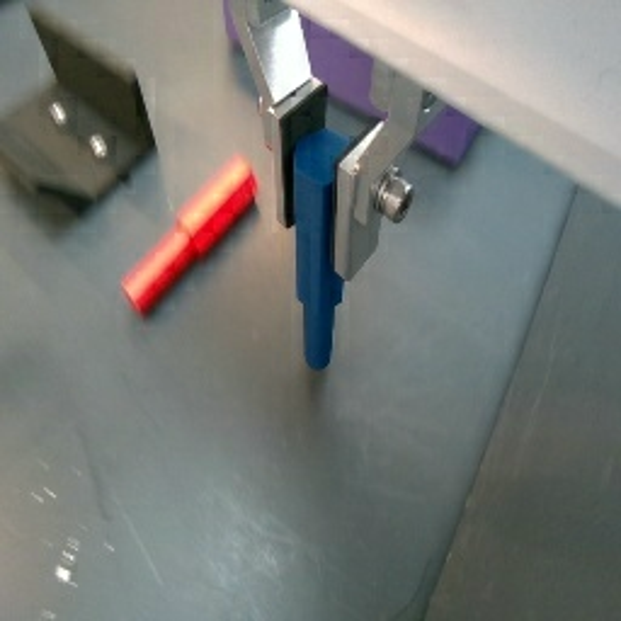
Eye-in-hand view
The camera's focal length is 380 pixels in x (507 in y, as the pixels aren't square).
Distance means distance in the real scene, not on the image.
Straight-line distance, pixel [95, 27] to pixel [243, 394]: 13.4 inches.
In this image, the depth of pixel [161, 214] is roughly 10.4 inches.
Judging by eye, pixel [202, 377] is 8.3 inches from the camera.
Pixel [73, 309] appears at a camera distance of 9.1 inches.
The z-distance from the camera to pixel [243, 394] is 8.2 inches.
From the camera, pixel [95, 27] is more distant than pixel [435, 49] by 11.8 inches.
